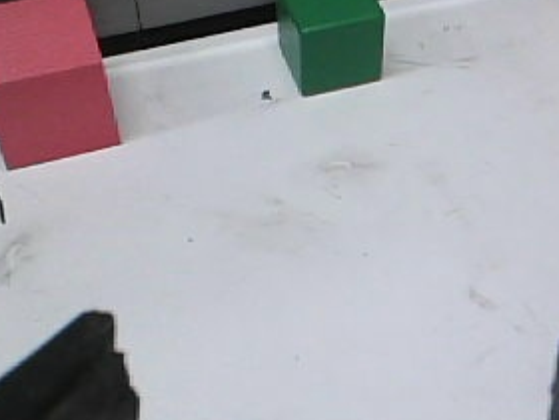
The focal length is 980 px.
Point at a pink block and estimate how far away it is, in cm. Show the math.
Pixel: (34, 51)
Edge pixels: (24, 0), (58, 156)
Apparent span = √((58 - 24)² + (156 - 0)²) = 160 px
True span ≈ 8.2 cm
Distance from the camera = focal length · true span / apparent span = 980 · 8.2 / 160 = 50.2 cm
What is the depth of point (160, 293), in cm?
46.2
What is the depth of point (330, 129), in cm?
53.9
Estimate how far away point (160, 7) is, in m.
0.571
